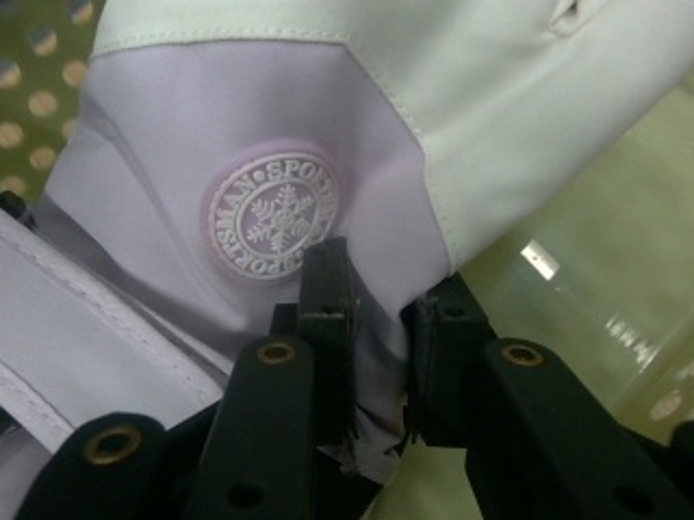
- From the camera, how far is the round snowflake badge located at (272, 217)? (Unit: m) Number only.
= 0.085
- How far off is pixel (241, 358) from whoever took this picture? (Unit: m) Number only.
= 0.067
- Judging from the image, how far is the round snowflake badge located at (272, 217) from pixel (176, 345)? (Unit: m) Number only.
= 0.028
